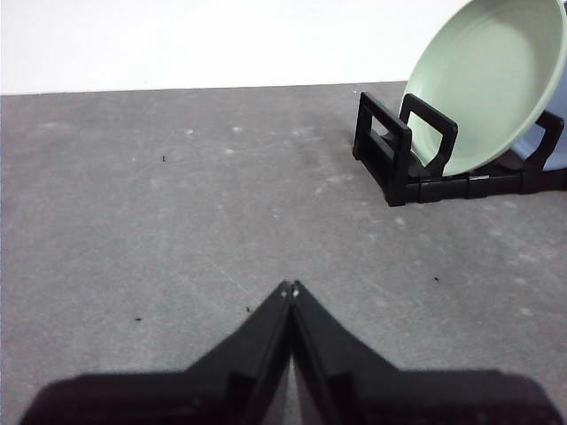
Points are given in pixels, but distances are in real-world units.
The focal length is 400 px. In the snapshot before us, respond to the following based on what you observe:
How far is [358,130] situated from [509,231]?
0.640 feet

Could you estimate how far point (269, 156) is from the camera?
478 millimetres

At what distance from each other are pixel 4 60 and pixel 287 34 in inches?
17.27

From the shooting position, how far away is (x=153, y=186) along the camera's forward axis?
40.9 centimetres

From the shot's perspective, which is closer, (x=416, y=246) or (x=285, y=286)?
(x=285, y=286)

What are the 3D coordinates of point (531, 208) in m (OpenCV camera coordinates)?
(0.237, -0.004, 0.398)

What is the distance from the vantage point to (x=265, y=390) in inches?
3.28

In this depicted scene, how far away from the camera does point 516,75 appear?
1.245 feet

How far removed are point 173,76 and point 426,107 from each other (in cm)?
44.0

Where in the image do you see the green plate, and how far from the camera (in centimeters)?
[486,83], 41.0 centimeters

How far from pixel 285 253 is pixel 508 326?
6.51 inches

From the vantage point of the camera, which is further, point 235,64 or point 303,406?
point 235,64

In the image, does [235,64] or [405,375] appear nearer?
[405,375]

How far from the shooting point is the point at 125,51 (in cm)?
63.9

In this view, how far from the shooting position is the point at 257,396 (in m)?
0.08

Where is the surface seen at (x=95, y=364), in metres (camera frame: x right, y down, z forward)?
(-0.114, 0.089, 0.237)

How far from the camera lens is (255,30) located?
0.66 m

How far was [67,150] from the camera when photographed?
470mm
